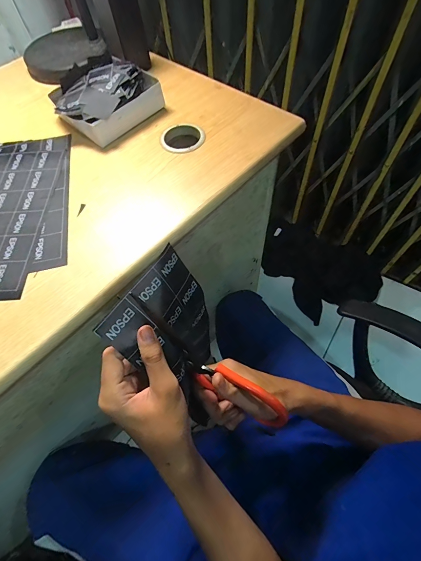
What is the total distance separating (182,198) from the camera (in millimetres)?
407

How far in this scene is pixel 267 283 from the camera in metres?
1.146

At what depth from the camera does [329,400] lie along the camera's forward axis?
0.342 meters

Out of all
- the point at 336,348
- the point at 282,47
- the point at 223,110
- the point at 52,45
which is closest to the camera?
the point at 223,110

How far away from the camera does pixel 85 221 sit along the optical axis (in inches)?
15.38

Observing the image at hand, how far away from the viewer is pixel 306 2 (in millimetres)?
667

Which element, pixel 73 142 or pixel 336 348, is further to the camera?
pixel 336 348

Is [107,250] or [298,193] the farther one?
[298,193]

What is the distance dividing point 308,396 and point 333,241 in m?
0.935

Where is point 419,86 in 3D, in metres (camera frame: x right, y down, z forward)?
(0.475, -0.442, 0.681)

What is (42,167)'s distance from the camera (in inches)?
17.36

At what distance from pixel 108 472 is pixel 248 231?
0.468 m

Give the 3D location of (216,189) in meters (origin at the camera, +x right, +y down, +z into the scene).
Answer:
(0.008, -0.121, 0.399)

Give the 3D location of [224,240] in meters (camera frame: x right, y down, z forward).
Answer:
(0.026, -0.072, 0.542)

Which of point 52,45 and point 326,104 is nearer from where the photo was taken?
point 52,45

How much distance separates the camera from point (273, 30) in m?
0.752

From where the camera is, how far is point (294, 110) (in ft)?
2.859

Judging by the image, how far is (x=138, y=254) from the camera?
1.210ft

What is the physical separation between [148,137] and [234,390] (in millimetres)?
387

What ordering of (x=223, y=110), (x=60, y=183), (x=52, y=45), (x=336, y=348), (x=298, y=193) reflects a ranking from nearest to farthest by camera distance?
(x=60, y=183), (x=223, y=110), (x=52, y=45), (x=336, y=348), (x=298, y=193)

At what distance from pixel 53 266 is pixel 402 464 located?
0.438 meters

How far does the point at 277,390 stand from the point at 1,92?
684 millimetres

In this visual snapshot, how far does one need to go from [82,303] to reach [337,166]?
90.1 centimetres
